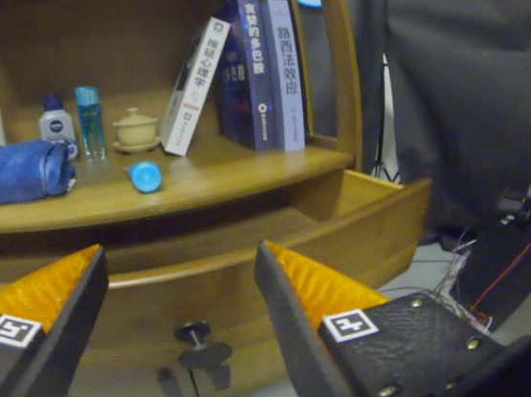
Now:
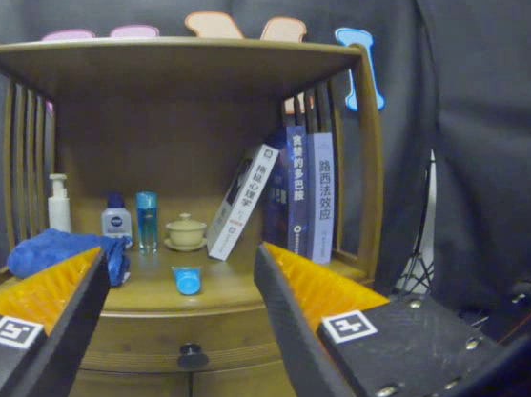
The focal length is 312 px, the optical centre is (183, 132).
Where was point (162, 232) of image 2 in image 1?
[109, 134]
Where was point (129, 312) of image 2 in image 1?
[83, 221]
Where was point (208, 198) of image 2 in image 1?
[156, 91]
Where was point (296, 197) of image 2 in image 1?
[256, 70]
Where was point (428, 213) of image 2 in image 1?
[386, 121]
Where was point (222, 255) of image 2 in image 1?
[180, 149]
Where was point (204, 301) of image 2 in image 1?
[168, 198]
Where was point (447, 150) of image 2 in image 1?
[400, 55]
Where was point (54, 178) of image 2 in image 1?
out of view
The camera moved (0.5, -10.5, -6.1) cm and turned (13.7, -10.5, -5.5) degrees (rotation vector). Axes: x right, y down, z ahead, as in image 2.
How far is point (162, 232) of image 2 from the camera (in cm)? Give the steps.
Match in image 1: (109, 134)
Lens distortion: too large to triangulate
Depth by eye ≈ 67.5 cm
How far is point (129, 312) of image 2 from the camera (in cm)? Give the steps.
Match in image 1: (83, 221)
Lens distortion: too large to triangulate
Depth by eye ≈ 32.3 cm
